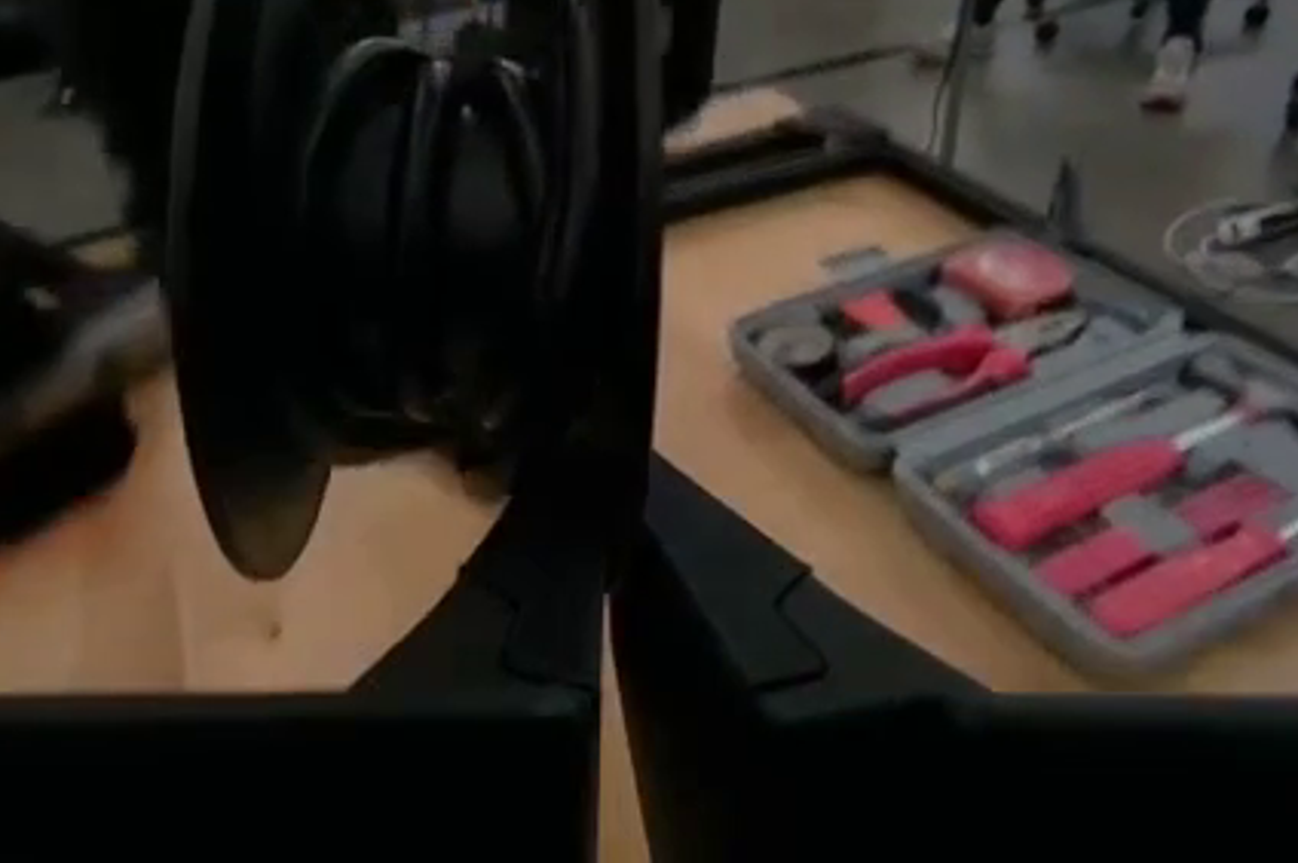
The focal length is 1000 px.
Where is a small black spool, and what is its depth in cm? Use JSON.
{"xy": [411, 280], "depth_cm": 10.5}
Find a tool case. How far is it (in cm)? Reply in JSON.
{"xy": [1170, 478], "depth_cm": 42.5}
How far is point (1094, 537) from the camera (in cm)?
39.9
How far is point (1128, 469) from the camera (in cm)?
42.4
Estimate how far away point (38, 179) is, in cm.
294.0
